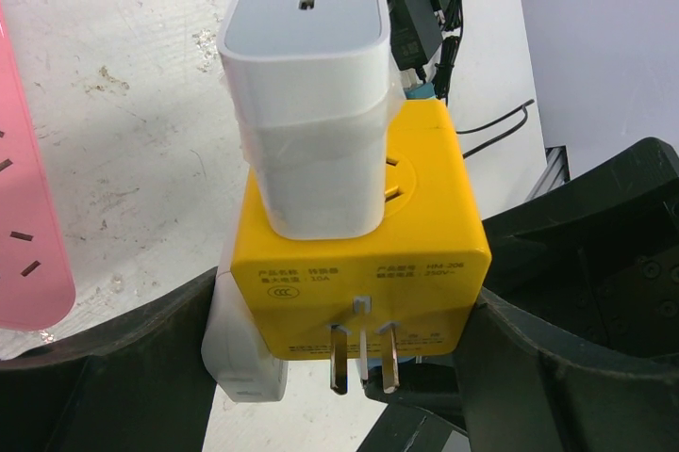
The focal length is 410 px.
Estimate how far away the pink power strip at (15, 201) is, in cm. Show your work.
True span ≈ 10.6 cm
Opposite edges: (15, 64), (15, 329)
Span in pixels = 329 - 64 = 265 px
Distance from the camera = focal length × true span / span in pixels = 410 × 10.6 / 265 = 16.4 cm
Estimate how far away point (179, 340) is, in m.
0.10
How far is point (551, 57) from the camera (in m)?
0.67
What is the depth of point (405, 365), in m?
0.15
